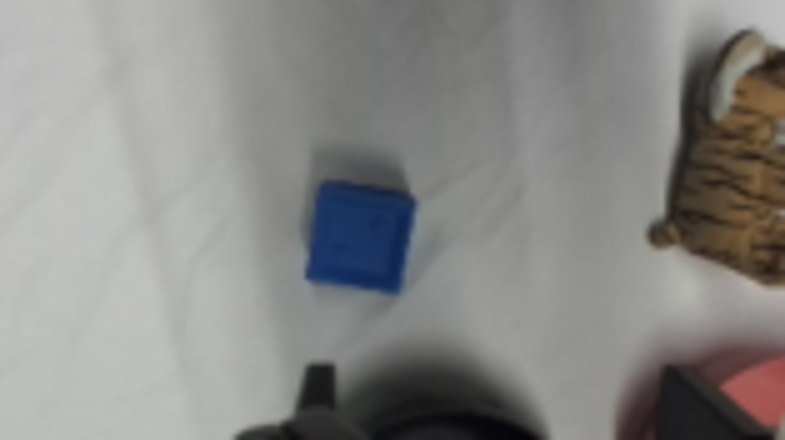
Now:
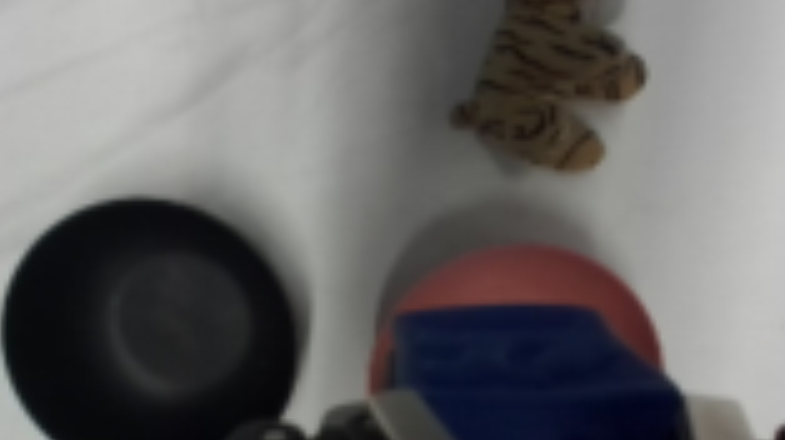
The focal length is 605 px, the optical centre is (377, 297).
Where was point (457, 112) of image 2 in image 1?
[654, 234]
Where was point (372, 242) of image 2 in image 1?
[596, 368]
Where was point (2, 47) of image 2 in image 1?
[218, 288]
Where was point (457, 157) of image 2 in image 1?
[662, 272]
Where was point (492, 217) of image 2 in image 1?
[705, 317]
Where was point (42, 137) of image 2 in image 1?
[271, 357]
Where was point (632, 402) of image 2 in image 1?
on the gripper
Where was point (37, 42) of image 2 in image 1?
[249, 275]
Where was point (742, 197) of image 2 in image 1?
out of view
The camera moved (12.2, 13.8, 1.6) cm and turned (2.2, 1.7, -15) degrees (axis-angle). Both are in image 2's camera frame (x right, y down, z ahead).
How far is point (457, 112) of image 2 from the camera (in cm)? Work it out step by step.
Match in image 1: (654, 234)
Lens distortion: small
Corrected for the turn = (654, 234) rotated by (-2.2, -1.7, 15) degrees = (636, 328)
Shift in y = 328 - 112 = 216 px
Pixels from centre = 328 - 297 = 31 px
Depth = (focal length × move down - pixels from centre × move ahead) / shift = (605 × 13.8 - 31 × 1.6) / 216 = (8349 - 49.6) / 216 = 8299.4 / 216 = 38.4 cm
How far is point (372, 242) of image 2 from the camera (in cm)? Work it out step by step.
Match in image 1: (596, 368)
Lens distortion: small
Corrected for the turn = (596, 368) rotated by (-2.2, -1.7, 15) degrees = (549, 443)
Shift in y = 443 - 242 = 201 px
Pixels from centre = 443 - 297 = 146 px
Depth = (focal length × move down - pixels from centre × move ahead) / shift = (605 × 13.8 - 146 × 1.6) / 201 = (8349 - 233.6) / 201 = 8115.4 / 201 = 40.4 cm
